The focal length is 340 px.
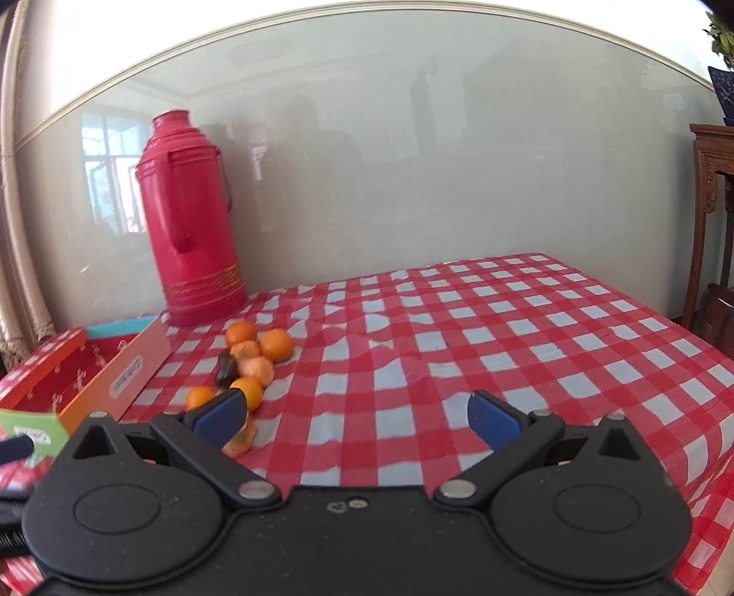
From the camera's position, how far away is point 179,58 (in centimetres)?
47.7

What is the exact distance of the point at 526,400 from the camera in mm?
249

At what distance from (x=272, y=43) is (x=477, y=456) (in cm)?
70.9

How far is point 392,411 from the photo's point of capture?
273 mm

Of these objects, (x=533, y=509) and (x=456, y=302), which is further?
(x=456, y=302)

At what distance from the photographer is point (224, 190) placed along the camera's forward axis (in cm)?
53.7

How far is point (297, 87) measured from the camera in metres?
0.524

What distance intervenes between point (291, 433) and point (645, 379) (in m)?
0.317

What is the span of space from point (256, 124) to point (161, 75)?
260 mm

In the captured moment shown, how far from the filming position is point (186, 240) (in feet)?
1.506

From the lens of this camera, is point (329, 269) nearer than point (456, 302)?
No

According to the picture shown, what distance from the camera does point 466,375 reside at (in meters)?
0.295

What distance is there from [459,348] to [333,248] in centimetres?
36.3

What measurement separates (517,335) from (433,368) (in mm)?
116

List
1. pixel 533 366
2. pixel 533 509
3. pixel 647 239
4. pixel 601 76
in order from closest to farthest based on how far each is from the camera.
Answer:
pixel 533 509 < pixel 533 366 < pixel 601 76 < pixel 647 239

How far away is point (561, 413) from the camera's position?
0.223 metres

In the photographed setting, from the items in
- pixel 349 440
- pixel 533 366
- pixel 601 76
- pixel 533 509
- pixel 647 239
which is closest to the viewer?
pixel 533 509

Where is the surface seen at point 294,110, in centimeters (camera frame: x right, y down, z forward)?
(-11.7, -36.7, 54.1)

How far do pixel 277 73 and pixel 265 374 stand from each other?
0.540 meters

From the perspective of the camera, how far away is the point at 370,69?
1.695 feet

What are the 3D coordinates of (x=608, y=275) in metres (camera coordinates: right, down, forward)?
(0.610, -0.087, 0.672)

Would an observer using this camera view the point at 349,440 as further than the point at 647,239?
No

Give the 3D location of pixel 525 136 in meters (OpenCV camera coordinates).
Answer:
(0.335, -0.352, 0.564)
